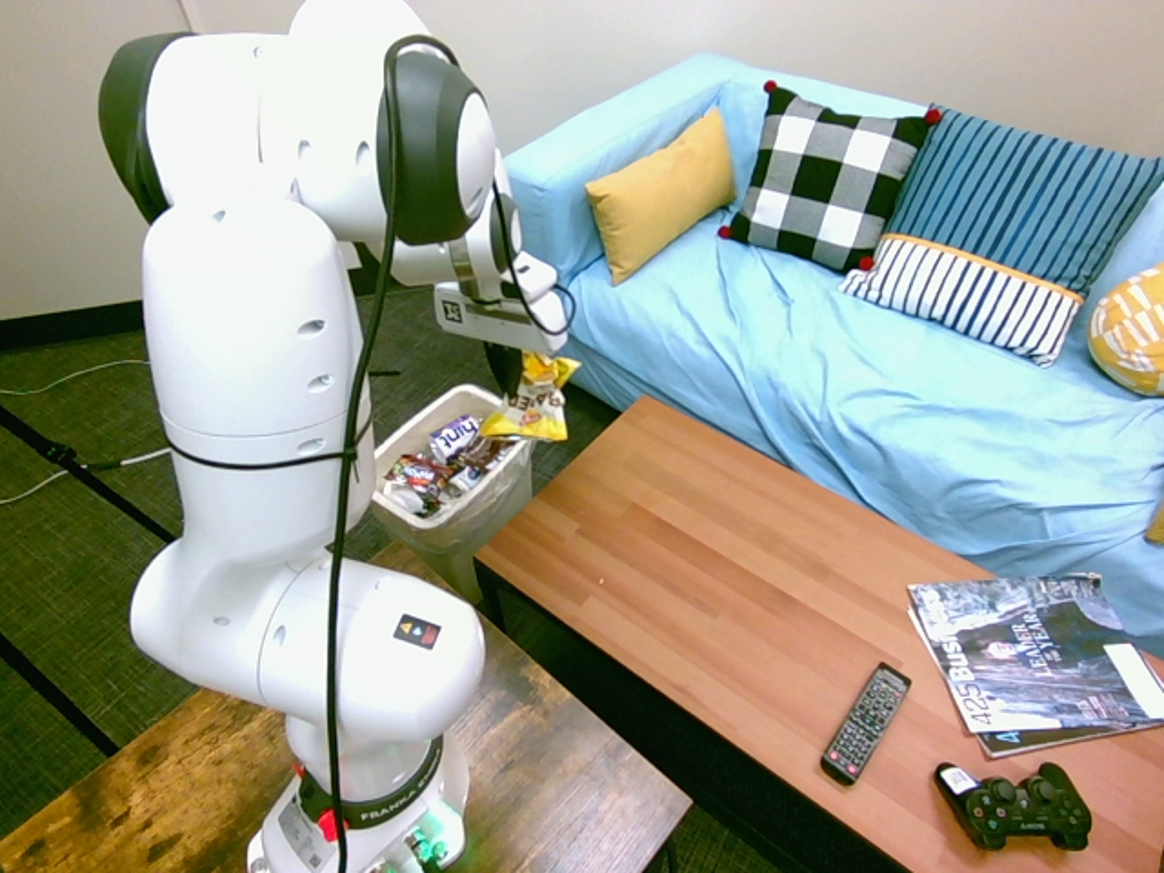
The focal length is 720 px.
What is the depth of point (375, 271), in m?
0.799
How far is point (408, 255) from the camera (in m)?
0.792
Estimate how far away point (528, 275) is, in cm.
90.3
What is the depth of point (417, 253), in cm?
79.2
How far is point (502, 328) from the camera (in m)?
0.963
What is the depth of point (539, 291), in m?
0.922
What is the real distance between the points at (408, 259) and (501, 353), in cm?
23.9
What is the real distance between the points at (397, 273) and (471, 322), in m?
0.193
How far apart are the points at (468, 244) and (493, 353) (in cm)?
24.3
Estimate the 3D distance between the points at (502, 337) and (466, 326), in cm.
6.2
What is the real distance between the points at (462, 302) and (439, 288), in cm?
3.9
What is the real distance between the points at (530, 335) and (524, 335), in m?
0.009
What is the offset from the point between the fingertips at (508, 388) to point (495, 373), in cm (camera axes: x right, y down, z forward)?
-1.6, -1.9, -2.3
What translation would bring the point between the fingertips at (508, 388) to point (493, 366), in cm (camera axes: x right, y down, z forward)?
-1.8, -2.9, -3.0
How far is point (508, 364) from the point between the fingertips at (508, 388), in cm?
4.9
